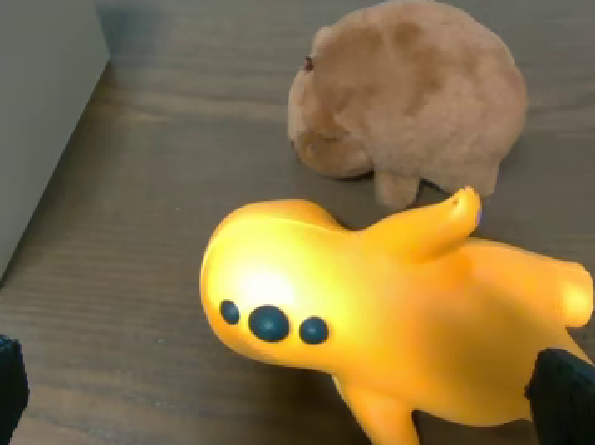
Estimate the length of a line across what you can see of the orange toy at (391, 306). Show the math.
Physical span ~ 7.6 cm
Endpoints: (334, 379), (477, 198)
Span in pixels = sqrt((477 - 334)**2 + (379 - 198)**2) = 231 px
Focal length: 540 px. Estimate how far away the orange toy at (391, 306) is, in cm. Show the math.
Depth = focal length * physical span / span in pixels = 540 * 7.6 / 231 = 17.8 cm
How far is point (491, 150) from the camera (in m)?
0.24
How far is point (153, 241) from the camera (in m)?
0.27
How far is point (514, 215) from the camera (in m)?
0.27
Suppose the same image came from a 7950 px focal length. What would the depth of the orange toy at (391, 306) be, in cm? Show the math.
Depth = focal length * physical span / span in pixels = 7950 * 7.6 / 231 = 261.6 cm
